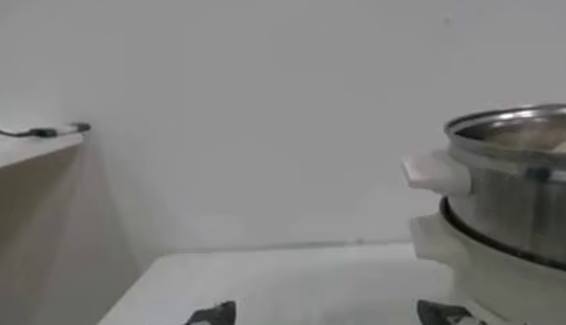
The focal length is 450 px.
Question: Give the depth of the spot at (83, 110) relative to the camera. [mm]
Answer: 721

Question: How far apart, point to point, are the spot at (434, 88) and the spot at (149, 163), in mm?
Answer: 447

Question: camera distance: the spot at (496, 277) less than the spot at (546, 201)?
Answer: nope

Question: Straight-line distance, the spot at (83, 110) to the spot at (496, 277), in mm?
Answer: 637

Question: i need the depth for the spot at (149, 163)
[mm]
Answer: 723

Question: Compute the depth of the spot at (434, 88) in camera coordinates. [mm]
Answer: 656

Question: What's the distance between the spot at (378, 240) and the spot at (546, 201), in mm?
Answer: 446

